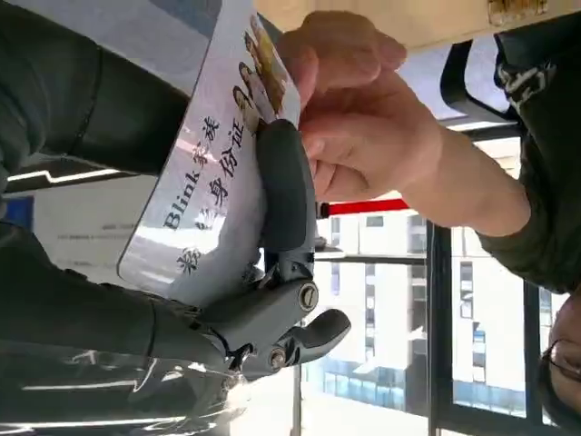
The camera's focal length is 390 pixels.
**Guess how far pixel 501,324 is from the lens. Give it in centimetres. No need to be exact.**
Somewhere near 291 cm.

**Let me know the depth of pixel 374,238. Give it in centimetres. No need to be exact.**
That's 365 cm.

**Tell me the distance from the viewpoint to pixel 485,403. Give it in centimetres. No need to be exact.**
Its depth is about 291 cm.

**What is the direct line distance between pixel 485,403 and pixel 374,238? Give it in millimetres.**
Estimated: 1550 mm.

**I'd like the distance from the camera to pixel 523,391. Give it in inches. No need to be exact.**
110 in from the camera.

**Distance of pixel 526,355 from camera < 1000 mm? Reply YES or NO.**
NO.

